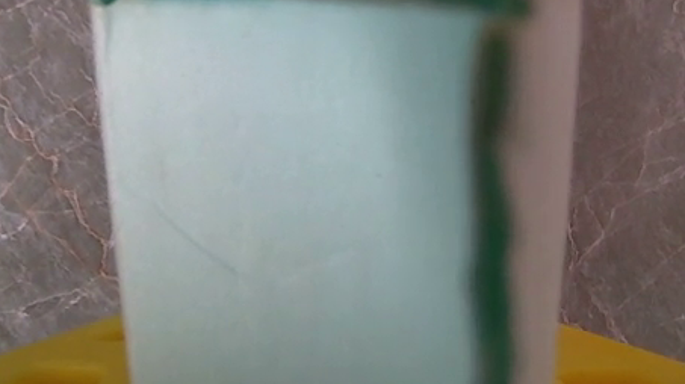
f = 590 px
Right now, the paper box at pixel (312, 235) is 5cm from the gripper tips.
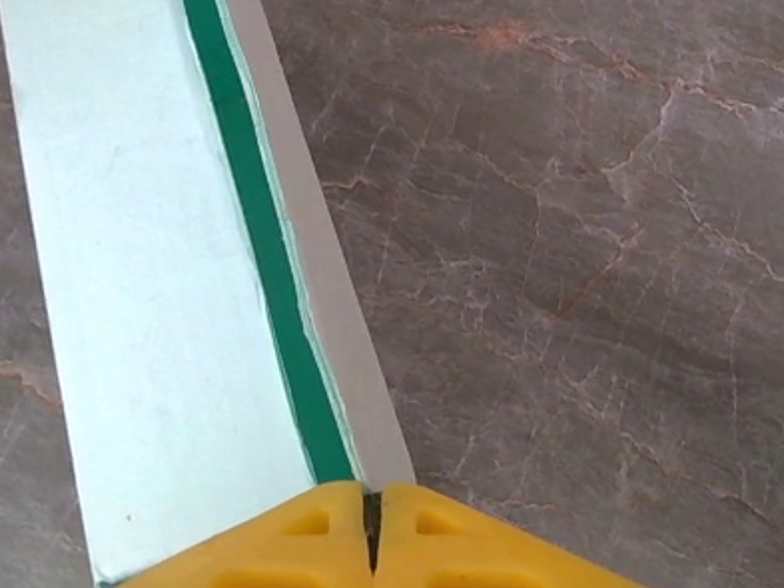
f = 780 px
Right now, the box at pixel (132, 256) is 7cm from the gripper tips.
